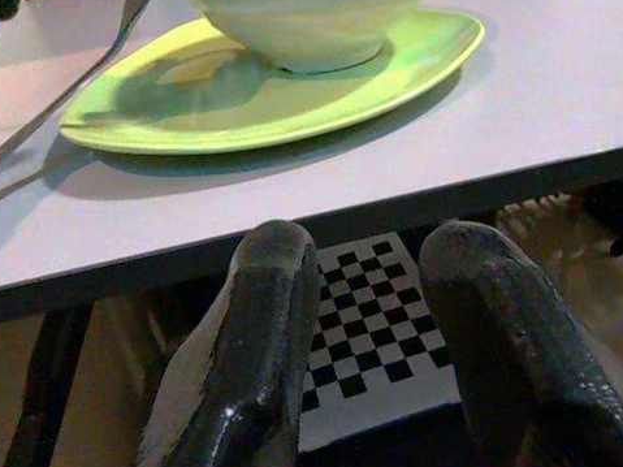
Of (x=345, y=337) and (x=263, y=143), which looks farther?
(x=345, y=337)

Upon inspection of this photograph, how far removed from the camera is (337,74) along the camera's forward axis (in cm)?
28.1

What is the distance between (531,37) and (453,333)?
0.250m

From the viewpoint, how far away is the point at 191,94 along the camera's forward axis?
295mm

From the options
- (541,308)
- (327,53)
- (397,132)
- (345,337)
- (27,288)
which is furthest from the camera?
(345,337)

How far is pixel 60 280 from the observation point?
186 mm

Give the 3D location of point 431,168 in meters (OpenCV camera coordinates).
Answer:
(0.045, -0.025, 0.199)

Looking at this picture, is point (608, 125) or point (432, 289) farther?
point (608, 125)

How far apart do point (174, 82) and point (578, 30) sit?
232 mm

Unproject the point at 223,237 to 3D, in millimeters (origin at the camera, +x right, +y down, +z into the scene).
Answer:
(-31, 1, 187)

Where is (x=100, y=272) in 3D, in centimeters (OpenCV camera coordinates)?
(-7.3, 1.3, 18.7)

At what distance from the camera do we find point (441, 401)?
60.3 centimetres

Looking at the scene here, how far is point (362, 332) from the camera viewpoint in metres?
0.704

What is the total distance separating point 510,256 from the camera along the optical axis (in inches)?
3.13

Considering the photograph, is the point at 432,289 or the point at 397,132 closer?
the point at 432,289

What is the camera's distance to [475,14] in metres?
0.328

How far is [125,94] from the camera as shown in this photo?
0.987 ft

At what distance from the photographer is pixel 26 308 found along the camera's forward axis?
19.1cm

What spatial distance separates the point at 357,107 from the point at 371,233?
6.8 centimetres

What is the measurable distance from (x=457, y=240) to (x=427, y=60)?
0.195 metres

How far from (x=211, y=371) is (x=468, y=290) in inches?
1.52

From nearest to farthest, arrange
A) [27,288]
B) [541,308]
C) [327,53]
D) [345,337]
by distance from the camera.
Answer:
[541,308]
[27,288]
[327,53]
[345,337]
